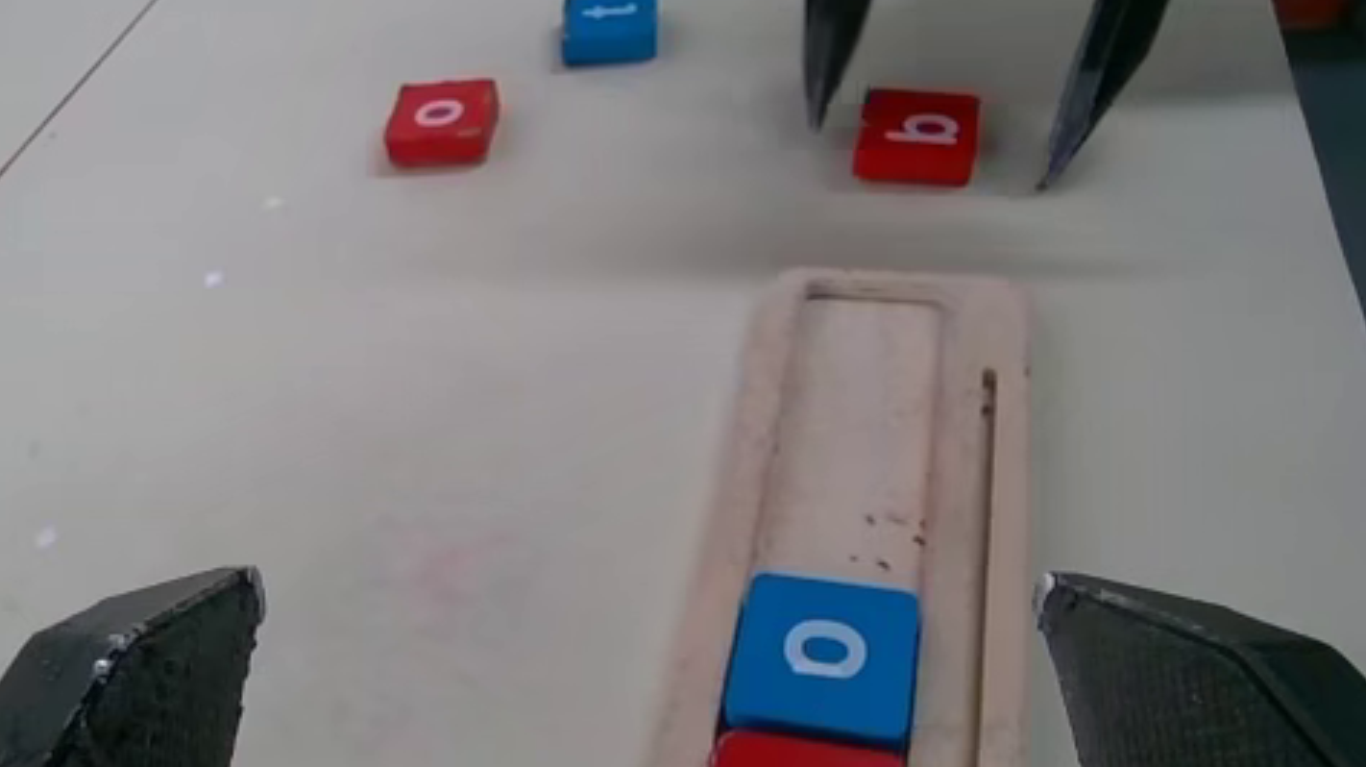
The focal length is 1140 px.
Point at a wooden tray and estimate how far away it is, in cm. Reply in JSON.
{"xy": [877, 439], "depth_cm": 23.0}
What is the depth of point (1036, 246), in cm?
26.8
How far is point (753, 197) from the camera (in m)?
0.291
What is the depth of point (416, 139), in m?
0.310
